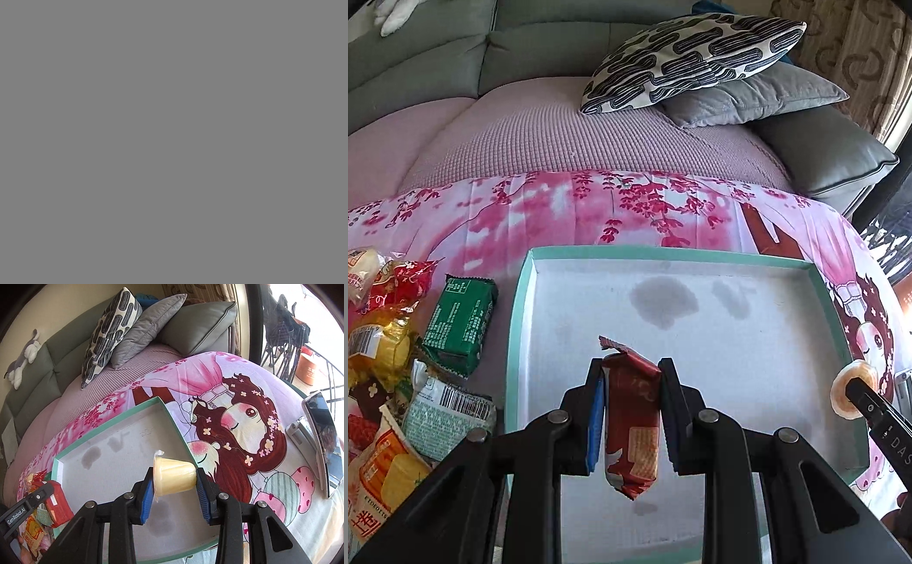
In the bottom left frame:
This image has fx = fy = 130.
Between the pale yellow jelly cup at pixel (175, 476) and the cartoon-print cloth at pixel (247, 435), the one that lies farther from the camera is the cartoon-print cloth.
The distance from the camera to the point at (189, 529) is 12 cm.
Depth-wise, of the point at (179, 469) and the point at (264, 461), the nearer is the point at (179, 469).
